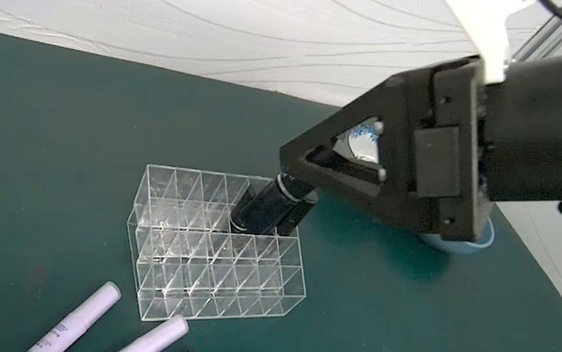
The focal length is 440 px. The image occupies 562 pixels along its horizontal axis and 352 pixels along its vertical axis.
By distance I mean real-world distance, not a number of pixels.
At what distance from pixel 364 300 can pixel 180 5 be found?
38.0 centimetres

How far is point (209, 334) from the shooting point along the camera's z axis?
35.6 centimetres

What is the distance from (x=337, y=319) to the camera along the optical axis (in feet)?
1.461

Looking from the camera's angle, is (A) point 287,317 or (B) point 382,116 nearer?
(B) point 382,116

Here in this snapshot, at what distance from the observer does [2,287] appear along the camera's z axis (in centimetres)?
28.6

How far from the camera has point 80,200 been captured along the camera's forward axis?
37.1cm

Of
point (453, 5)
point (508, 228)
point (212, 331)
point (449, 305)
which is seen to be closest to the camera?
point (453, 5)

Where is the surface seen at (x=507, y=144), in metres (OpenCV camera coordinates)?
(0.085, -0.010, 0.194)

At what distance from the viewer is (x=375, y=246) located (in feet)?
1.807

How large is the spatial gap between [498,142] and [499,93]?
18 mm

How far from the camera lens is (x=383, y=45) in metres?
0.719

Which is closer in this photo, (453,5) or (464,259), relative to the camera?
(453,5)

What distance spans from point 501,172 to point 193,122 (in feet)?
1.259

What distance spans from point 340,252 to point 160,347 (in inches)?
9.92

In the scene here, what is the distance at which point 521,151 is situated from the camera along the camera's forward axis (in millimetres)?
192

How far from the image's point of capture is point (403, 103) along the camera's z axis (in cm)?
20.3

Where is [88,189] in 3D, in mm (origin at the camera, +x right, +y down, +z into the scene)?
(-180, 10, 384)

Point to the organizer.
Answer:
(221, 290)
